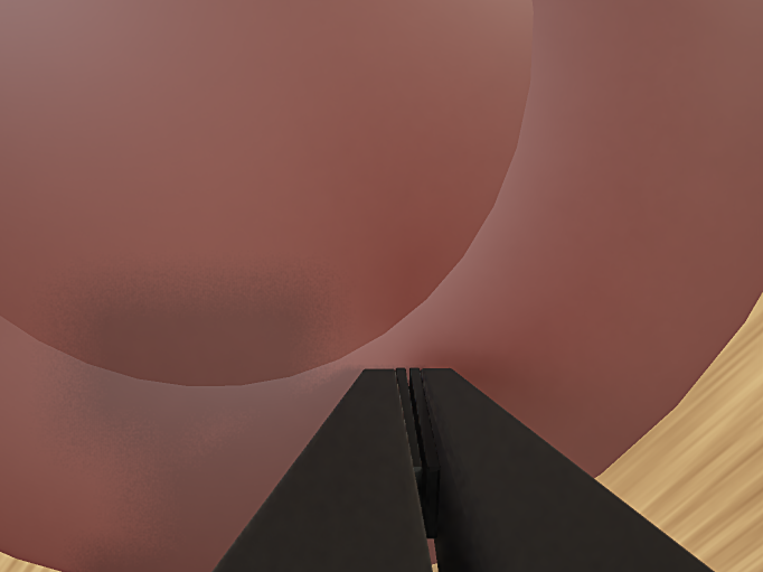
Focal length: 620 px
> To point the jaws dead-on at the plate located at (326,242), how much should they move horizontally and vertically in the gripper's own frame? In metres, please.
Left: 0.017 meters; up: 0.027 meters.
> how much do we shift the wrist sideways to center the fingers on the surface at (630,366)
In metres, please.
Right: 0.047 meters.
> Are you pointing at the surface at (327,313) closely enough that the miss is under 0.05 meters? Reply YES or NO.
YES.
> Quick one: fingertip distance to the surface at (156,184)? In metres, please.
Roughly 0.070 meters.
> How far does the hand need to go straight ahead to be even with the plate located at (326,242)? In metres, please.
Roughly 0.021 meters.
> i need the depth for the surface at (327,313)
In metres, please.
Roughly 0.143 meters.
